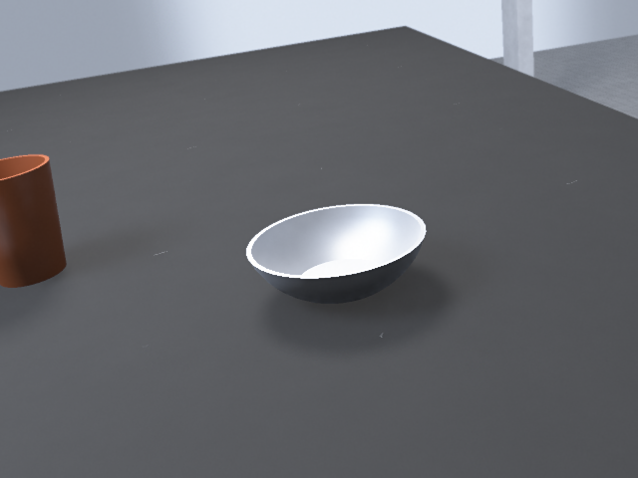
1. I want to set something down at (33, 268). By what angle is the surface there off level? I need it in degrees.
around 83°
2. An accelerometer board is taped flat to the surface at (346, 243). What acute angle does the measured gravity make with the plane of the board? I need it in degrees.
around 47°
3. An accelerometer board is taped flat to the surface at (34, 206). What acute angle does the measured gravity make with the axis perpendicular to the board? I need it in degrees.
around 83°
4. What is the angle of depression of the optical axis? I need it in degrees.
around 23°
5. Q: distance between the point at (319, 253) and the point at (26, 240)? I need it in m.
around 0.220 m
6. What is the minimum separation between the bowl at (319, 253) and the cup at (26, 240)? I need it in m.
around 0.174 m
